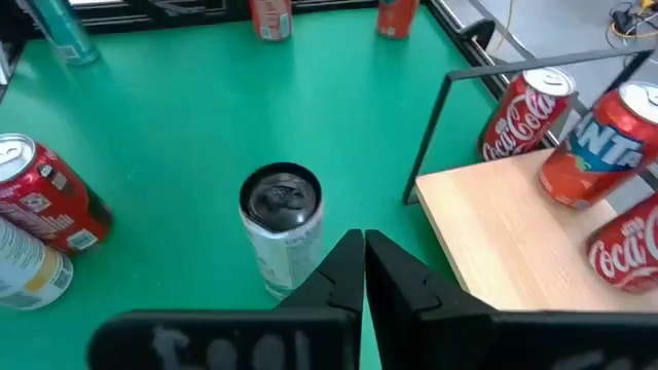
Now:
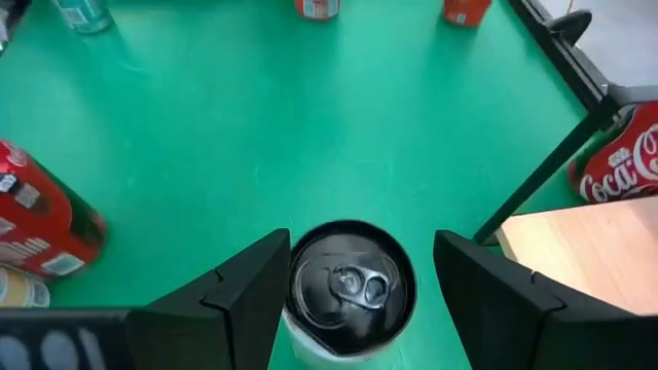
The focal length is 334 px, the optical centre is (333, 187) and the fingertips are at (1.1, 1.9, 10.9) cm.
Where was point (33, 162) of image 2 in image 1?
[60, 158]
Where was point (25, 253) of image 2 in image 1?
[56, 227]
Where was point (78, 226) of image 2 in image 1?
[93, 208]
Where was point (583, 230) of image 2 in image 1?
[477, 182]
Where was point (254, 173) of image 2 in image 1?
[227, 166]
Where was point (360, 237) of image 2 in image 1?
[287, 174]
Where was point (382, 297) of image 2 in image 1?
[303, 206]
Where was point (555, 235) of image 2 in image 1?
[456, 188]
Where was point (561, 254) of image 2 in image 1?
[462, 202]
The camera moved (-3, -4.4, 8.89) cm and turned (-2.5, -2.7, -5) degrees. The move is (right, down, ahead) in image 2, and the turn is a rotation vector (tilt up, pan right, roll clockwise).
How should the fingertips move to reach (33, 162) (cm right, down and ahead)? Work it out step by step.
Match in image 1: (60, 158)
Lens distortion: small
Without the rotation = (60, 158) rotated by (2.5, 2.7, 5) degrees = (88, 122)
Disparity in x = 88 - 33 = 55 px
Pixels from centre = 88 - 333 = -245 px
Depth = (focal length * move right - pixels from centre * move ahead) / disparity = (334 * (-3) - (-245) * 8.89) / 55 = (-1002 - (-2178.05)) / 55 = 1176.05 / 55 = 21.4 cm
Right of the camera ~ -19.5 cm
Down from the camera ~ -1.6 cm
From the fingertips = (right, down, depth) - fingertips = (-19.5, -1.6, 21.4) - (1.1, 1.9, 10.9) = (-20.6, -3.5, 10.5) cm
Between the fingers? no
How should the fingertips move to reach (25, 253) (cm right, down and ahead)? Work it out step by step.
Match in image 1: (56, 227)
Lens distortion: small
Without the rotation = (56, 227) rotated by (2.5, 2.7, 5) degrees = (81, 188)
Disparity in y = 188 - 253 = -65 px
Pixels from centre = 188 - 187 = 1 px
Depth = (focal length * move down - pixels from centre * move ahead) / disparity = (334 * (-4.4) - 1 * 8.89) / (-65) = (-1469.6 - 8.89) / (-65) = -1478.49 / (-65) = 22.7 cm
Right of the camera ~ -21.3 cm
Down from the camera ~ 4.6 cm
From the fingertips = (right, down, depth) - fingertips = (-21.3, 4.6, 22.7) - (1.1, 1.9, 10.9) = (-22.4, 2.7, 11.8) cm
Between the fingers? no
